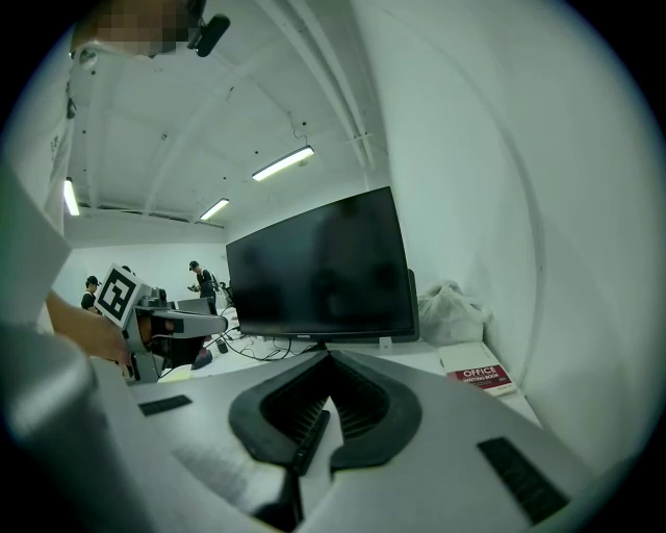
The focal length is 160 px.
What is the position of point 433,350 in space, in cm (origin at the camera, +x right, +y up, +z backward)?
(29.0, -23.9, -38.3)

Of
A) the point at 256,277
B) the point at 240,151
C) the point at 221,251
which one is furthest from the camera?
the point at 221,251

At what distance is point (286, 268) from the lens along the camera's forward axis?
1.451 feet

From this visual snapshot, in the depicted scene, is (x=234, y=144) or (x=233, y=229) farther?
(x=233, y=229)

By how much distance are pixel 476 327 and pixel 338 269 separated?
0.438 meters

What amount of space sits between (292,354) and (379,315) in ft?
1.183

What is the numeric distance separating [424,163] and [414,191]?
466 mm

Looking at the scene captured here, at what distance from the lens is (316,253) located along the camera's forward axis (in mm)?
407

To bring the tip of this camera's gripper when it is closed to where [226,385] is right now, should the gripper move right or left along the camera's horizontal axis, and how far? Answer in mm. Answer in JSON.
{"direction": "left", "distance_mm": 42}

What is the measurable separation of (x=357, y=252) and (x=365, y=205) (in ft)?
0.377

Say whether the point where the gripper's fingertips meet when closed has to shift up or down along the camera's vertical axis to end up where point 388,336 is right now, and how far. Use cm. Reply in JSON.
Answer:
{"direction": "down", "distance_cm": 11.5}

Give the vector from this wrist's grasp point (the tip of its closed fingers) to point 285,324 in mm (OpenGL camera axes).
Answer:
(-142, -120, -353)

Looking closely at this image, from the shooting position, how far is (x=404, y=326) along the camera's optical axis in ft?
1.122

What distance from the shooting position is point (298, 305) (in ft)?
1.436

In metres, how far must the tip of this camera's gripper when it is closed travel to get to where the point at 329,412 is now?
0.279

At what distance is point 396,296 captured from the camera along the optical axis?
0.345m

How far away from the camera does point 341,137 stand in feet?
7.806

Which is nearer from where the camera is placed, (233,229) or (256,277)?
(256,277)

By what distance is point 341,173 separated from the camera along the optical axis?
3.093m

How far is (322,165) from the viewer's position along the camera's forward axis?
300.5 centimetres

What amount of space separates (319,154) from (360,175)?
0.928 m

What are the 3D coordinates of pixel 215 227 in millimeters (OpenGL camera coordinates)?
(-3984, 1382, -4504)

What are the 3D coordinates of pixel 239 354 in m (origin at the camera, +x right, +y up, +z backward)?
(-0.398, -0.365, -0.560)

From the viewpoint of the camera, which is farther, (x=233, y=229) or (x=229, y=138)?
(x=233, y=229)

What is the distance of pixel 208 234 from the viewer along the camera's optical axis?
4.260 metres

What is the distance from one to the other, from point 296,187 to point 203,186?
230.8 cm

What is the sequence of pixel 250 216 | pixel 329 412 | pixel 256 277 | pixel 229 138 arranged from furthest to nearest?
pixel 250 216 > pixel 229 138 > pixel 256 277 > pixel 329 412
